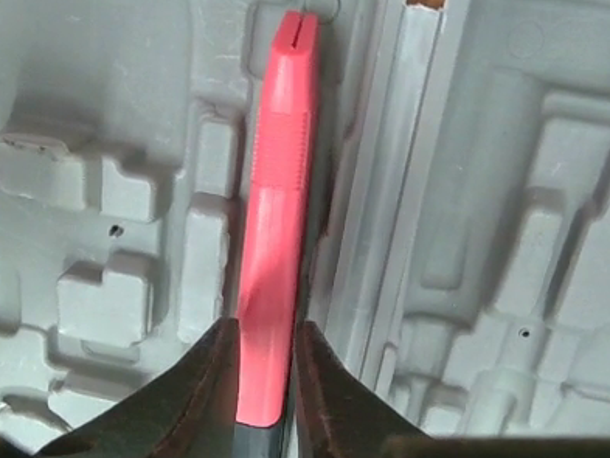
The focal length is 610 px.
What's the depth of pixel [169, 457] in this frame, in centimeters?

Estimated at 6.7 centimeters.

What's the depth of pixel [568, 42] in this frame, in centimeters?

Estimated at 14.1 centimeters.

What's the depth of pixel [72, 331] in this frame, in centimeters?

Estimated at 17.2 centimeters.

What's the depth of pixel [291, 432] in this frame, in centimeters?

Estimated at 17.4 centimeters.

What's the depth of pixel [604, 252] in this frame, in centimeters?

Estimated at 14.7 centimeters.

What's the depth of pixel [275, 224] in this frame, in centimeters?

Estimated at 14.2 centimeters.

